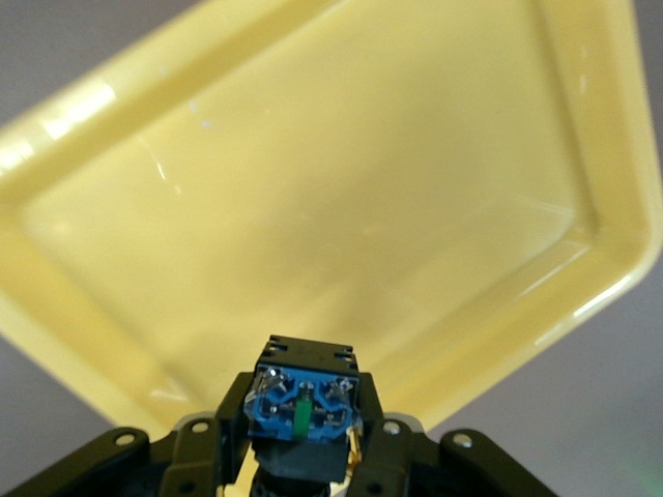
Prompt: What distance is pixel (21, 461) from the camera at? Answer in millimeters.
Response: 226 millimeters

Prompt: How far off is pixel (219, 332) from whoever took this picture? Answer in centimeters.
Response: 23.2 centimeters

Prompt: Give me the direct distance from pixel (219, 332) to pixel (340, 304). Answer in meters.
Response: 0.073 meters

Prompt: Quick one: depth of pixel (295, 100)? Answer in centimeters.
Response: 20.3 centimeters

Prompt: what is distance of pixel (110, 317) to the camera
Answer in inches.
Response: 8.3 inches

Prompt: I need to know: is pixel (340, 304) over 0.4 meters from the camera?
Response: no

